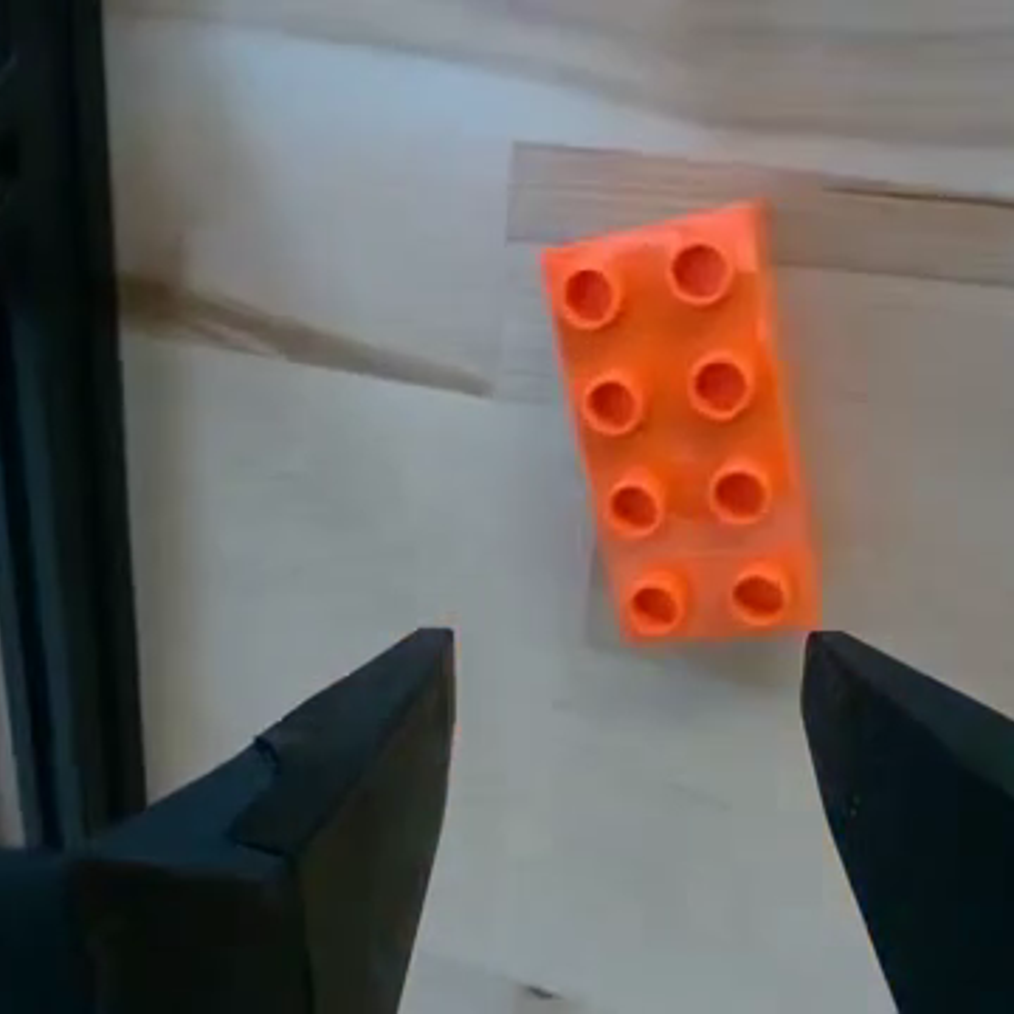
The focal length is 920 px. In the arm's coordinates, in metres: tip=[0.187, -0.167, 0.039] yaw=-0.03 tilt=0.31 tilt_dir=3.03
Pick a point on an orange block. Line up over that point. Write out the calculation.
Orange block: pixel (680, 423)
Where the gripper would land: (695, 568)
Gap right in the picture ≈ -0.003 m
Gap up in the picture ≈ 0.023 m
Picture right, in the arm's axes = (cos(yaw), sin(yaw)) = (cos(-0.03), sin(-0.03)) = (1.000, -0.030)
Picture up, in the arm's axes = (-sin(yaw), cos(yaw)) = (0.030, 1.000)
Move = gap right * picture right + gap up * picture up = -0.003 * (1.000, -0.030) + 0.023 * (0.030, 1.000) = (-0.002, 0.023) m
New position = tip + move = (0.187, -0.167) + (-0.002, 0.023) = (0.185, -0.144) m
Distance to move = sqrt((-0.002)^2 + 0.023^2) = 0.023 m
Lined up already (within 0.02 m)? 0.023 >= 0.02, so no
